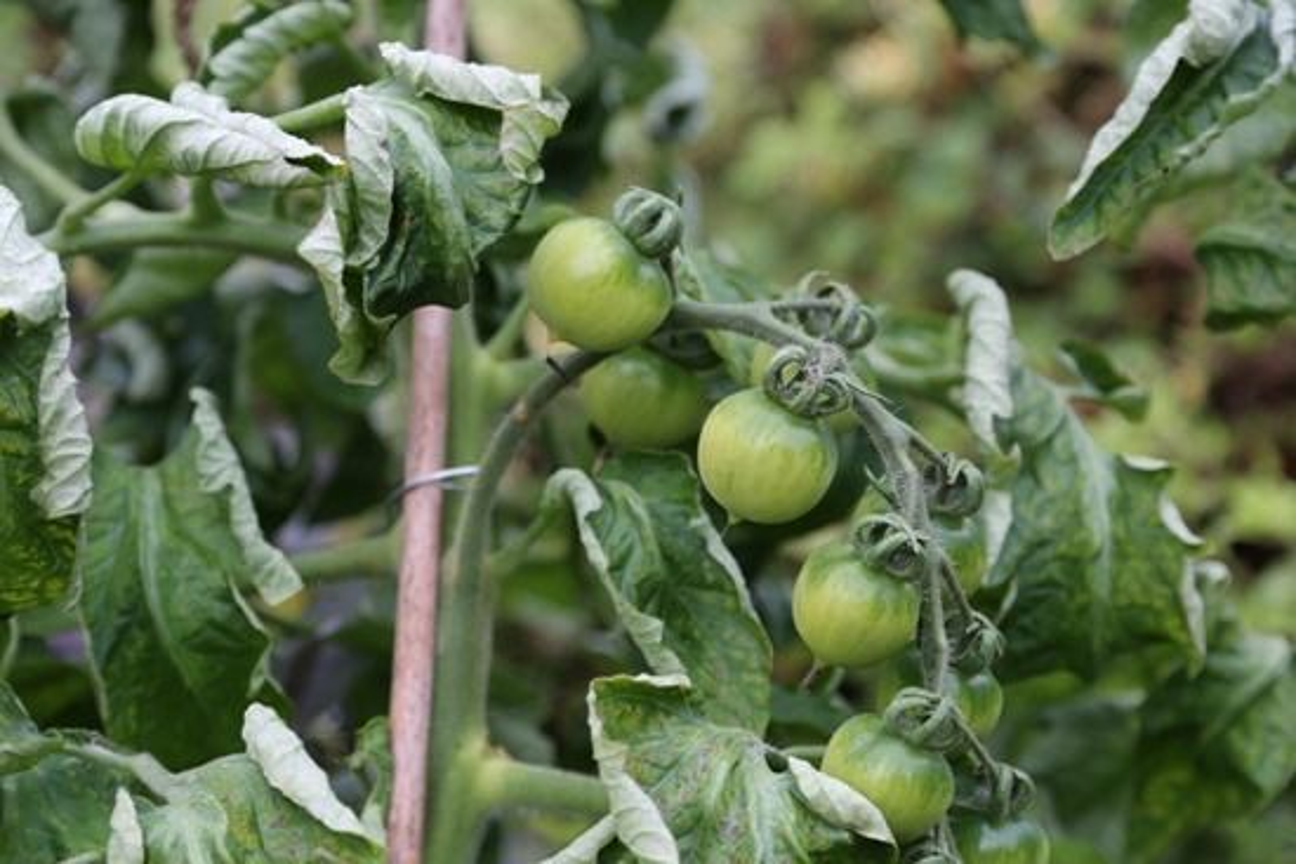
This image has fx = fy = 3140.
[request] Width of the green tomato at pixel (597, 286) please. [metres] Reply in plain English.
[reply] 0.032 m
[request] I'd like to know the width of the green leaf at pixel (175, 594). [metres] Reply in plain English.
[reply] That'd be about 0.050 m.
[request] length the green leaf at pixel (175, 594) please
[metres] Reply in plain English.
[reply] I'd put the green leaf at pixel (175, 594) at 0.091 m.
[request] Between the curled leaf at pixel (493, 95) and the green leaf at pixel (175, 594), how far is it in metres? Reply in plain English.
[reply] I'd say 0.163 m.
